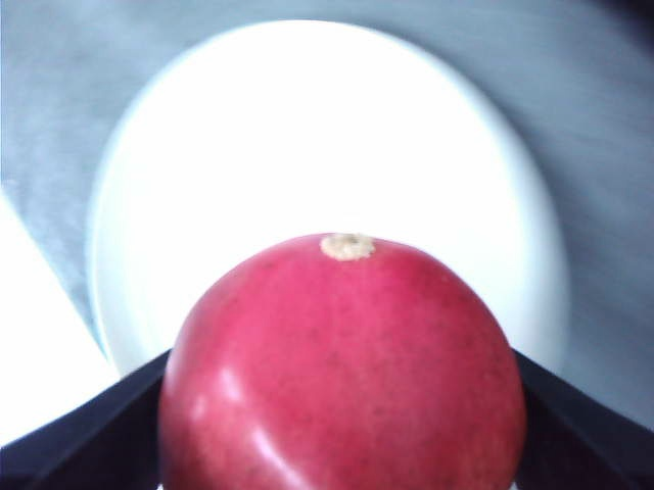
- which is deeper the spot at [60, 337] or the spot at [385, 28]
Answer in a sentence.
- Out of the spot at [60, 337] and the spot at [385, 28], the one further from the camera is the spot at [60, 337].
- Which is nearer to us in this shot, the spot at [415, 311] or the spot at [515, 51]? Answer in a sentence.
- Looking at the spot at [415, 311] and the spot at [515, 51], the camera sits closer to the spot at [415, 311].
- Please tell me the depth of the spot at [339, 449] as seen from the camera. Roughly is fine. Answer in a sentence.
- The distance from the camera to the spot at [339, 449] is 6 cm.
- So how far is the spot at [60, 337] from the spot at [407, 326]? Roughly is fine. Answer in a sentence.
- Taking depth into account, the spot at [60, 337] and the spot at [407, 326] are 25 cm apart.
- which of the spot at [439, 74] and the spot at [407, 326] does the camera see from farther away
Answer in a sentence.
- Between the spot at [439, 74] and the spot at [407, 326], the greater distance from the camera belongs to the spot at [439, 74].
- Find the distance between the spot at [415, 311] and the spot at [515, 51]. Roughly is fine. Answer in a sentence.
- The vector from the spot at [415, 311] to the spot at [515, 51] has a length of 15 cm.
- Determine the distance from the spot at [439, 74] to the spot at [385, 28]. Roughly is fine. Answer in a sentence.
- The actual distance between the spot at [439, 74] and the spot at [385, 28] is close to 4 cm.
